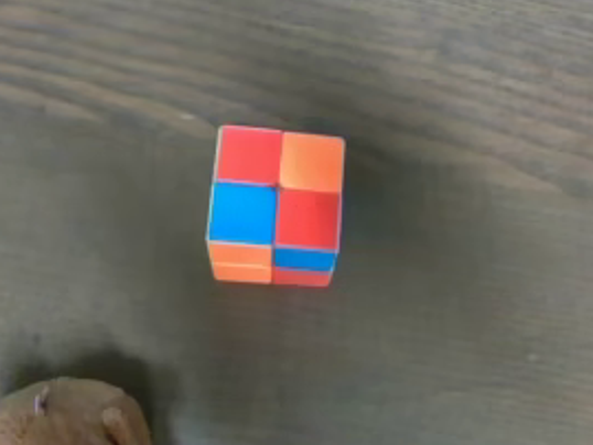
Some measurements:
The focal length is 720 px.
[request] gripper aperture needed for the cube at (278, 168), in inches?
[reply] roughly 2.0 inches
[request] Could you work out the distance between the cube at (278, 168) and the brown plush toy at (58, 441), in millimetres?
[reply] roughly 125 millimetres
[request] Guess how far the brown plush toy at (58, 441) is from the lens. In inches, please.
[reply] roughly 8.5 inches
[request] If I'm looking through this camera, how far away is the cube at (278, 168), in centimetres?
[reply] roughly 27.7 centimetres
